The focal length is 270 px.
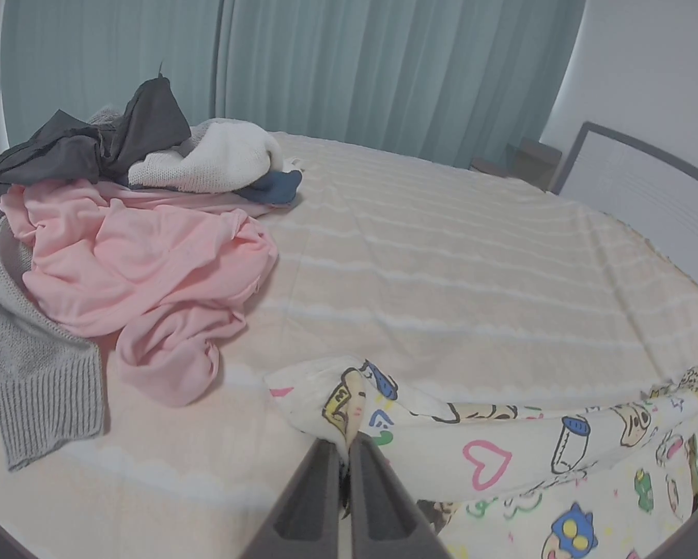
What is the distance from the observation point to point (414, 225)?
44.1cm

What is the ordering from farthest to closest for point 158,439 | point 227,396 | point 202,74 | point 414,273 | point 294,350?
1. point 202,74
2. point 414,273
3. point 294,350
4. point 227,396
5. point 158,439

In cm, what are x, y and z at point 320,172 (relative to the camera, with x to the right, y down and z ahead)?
(-6.4, -23.7, 57.4)

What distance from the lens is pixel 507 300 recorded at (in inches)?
12.41

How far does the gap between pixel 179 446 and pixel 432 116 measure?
1.517 meters

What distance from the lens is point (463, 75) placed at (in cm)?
108.1

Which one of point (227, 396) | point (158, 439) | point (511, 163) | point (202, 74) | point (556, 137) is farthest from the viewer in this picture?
point (511, 163)

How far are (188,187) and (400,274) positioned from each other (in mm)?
247

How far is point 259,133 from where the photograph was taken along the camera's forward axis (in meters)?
0.301

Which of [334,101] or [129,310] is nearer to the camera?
[129,310]

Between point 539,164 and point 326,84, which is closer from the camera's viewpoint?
point 326,84

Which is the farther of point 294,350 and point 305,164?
point 305,164

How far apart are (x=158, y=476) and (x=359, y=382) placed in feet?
0.433

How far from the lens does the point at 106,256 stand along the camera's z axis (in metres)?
0.156

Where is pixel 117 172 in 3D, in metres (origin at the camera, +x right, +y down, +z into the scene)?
(-0.206, -0.099, 0.183)

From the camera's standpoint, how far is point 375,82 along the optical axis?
109.5 centimetres

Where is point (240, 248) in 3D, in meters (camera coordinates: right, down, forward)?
(-0.096, -0.028, 0.226)

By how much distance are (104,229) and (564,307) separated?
0.545 m

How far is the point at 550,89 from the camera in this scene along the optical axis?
3.667 ft

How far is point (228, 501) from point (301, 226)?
0.314 meters

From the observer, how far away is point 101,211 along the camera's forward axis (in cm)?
15.9

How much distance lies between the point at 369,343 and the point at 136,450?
18.3 cm

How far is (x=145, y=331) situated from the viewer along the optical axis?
13.6 cm
